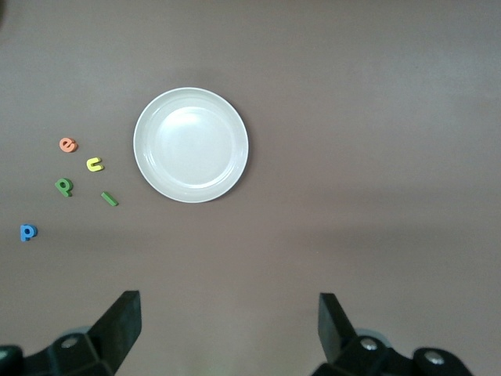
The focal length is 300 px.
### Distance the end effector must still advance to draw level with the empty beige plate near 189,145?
15.5 in or so.

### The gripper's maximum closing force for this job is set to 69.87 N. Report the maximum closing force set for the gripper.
69.87 N

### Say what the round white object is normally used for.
Serving food

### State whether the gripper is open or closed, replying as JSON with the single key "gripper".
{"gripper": "open"}

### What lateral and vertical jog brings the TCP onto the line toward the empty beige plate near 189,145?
Approximately 3.8 in to the left and 3.7 in up.

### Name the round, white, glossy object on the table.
A plate

